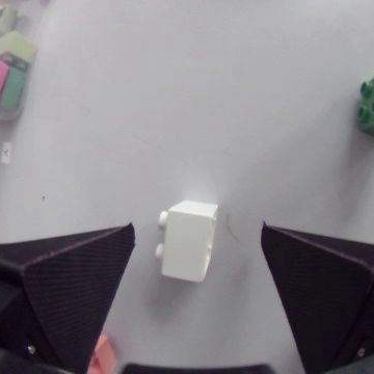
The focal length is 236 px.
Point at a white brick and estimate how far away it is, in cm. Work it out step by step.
Pixel: (189, 241)
Opposite edges: (162, 237), (213, 244)
Apparent size = √((213 - 162)² + (244 - 237)²) = 51 px
Real size ≈ 2.2 cm
Depth = focal length · real size / apparent size = 236 · 2.2 / 51 = 10.2 cm
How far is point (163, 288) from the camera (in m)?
0.129
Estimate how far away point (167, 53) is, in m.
0.130
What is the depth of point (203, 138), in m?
0.126
